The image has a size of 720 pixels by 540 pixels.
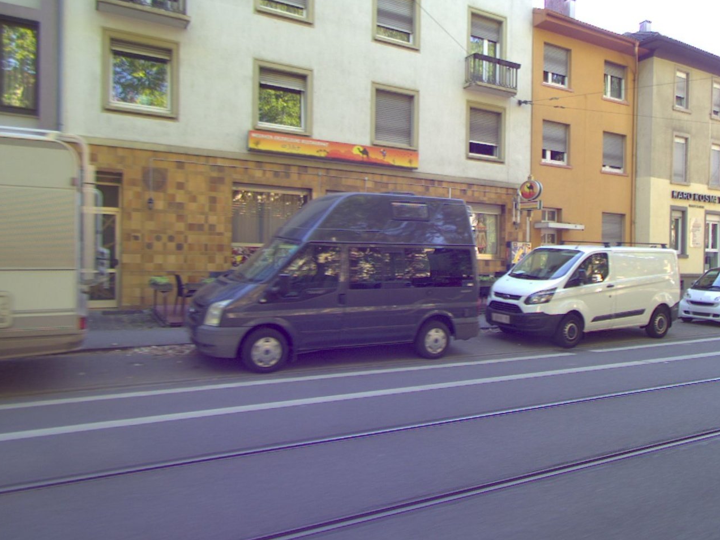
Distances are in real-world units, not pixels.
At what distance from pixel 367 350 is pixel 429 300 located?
1.40 metres

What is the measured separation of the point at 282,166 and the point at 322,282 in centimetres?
724

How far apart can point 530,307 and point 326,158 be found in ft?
26.5

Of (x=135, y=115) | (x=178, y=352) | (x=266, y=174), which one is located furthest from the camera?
(x=266, y=174)

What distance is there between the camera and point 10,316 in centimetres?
675

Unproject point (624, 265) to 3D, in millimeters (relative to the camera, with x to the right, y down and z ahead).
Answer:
(5732, -87, 11643)

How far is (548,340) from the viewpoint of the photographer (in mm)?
11063

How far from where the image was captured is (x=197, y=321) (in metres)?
8.21

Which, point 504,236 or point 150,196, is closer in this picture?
point 150,196

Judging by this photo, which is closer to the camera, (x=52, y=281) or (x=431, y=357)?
(x=52, y=281)

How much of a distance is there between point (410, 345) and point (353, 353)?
132 cm

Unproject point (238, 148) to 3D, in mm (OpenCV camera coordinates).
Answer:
(-3233, -3154, 15239)

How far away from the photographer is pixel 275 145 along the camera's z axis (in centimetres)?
1541

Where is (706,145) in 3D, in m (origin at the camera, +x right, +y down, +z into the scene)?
(15.28, -5.27, 23.28)

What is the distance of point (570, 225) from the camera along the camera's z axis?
19.9 meters

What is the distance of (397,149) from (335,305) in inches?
375

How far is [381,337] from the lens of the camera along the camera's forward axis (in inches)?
358

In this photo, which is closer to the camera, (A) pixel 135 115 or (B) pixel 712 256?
(A) pixel 135 115

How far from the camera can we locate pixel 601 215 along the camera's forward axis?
71.6 ft

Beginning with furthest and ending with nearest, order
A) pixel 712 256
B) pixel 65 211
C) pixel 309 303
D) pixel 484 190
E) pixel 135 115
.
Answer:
pixel 712 256
pixel 484 190
pixel 135 115
pixel 309 303
pixel 65 211

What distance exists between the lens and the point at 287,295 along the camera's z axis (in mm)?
8347

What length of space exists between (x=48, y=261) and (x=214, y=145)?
8.68m

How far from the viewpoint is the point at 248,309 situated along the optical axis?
811 centimetres
